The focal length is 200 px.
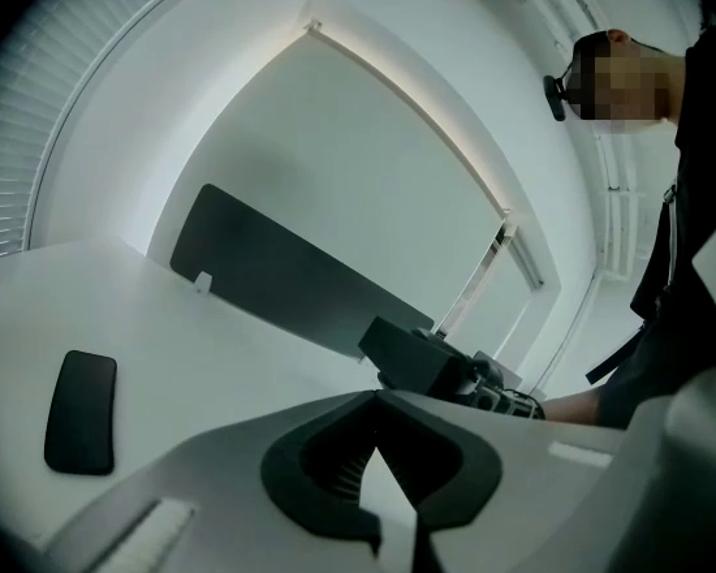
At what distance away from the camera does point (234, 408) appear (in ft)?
0.802

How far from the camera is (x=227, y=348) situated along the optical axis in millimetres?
352

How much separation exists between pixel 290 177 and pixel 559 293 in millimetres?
1725

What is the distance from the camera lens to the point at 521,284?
1.061m

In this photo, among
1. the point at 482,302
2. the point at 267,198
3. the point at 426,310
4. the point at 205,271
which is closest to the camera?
the point at 205,271

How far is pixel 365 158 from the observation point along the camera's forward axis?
603 mm

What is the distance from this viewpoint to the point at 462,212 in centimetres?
75.3

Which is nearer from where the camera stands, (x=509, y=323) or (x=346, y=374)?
(x=346, y=374)

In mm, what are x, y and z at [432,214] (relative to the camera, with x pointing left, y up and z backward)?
(-290, 290, -719)

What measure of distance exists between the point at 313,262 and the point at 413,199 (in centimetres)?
44.5

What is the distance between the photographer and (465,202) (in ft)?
2.440

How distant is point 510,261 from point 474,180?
0.573 m

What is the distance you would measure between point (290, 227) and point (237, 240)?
0.188 meters

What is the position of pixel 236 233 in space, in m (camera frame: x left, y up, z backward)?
(0.300, 0.131, -0.447)

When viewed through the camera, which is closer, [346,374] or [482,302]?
[346,374]

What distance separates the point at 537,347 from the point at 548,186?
3.589ft

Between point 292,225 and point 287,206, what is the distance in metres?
0.063

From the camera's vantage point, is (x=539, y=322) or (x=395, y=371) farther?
(x=539, y=322)

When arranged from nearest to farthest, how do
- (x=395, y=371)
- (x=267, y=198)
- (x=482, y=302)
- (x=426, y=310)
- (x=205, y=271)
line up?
(x=395, y=371) < (x=205, y=271) < (x=267, y=198) < (x=426, y=310) < (x=482, y=302)

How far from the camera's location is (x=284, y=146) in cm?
53.4

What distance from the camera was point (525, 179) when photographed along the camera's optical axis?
64.3cm

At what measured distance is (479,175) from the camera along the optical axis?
73.9cm

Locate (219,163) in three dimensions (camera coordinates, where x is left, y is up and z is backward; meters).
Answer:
(0.439, 0.386, -0.506)
